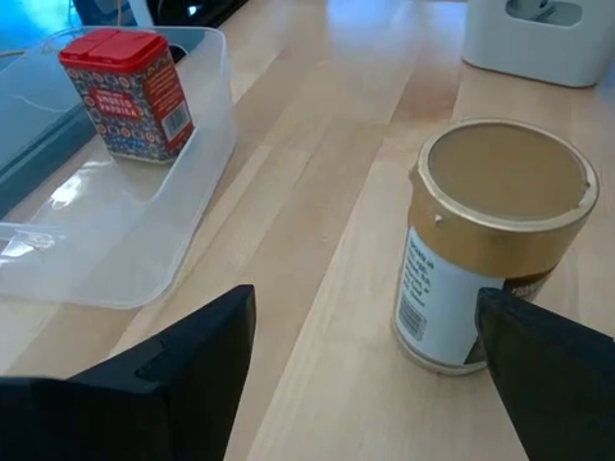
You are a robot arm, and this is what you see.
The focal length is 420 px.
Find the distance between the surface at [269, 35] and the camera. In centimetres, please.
It's about 46.8 centimetres away.

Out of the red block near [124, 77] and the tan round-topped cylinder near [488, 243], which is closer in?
the tan round-topped cylinder

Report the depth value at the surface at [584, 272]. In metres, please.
About 0.235 metres from the camera.

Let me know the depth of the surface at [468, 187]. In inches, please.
The surface at [468, 187] sits about 5.4 inches away.

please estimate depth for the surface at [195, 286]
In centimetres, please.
25.0 centimetres from the camera.

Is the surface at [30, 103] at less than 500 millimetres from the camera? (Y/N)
Y

